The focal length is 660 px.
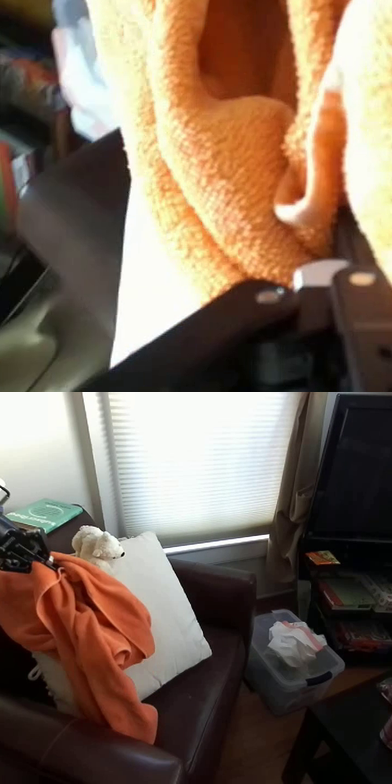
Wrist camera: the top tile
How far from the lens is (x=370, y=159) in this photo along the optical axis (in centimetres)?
12.1

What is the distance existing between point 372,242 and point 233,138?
42 millimetres

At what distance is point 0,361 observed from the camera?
1115 mm

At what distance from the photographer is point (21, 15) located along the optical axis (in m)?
1.978

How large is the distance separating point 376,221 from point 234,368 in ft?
0.129

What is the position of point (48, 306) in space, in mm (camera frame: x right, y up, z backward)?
(-253, -191, -1168)

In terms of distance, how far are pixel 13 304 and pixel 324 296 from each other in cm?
106.9

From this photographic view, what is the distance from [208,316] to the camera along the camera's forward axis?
11.5cm

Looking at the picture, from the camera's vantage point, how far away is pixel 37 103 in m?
1.738

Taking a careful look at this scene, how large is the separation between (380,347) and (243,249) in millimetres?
58

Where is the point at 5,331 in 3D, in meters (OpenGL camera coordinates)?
(-0.313, -0.224, -1.128)

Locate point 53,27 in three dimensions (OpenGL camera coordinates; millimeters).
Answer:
(-400, 477, -1898)

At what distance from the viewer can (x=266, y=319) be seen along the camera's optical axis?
4.47 inches

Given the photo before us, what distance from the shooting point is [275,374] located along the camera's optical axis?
0.120m

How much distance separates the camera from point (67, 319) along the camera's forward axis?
117.0cm

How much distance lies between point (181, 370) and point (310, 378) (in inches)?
1.31

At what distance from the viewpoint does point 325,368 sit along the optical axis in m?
0.122
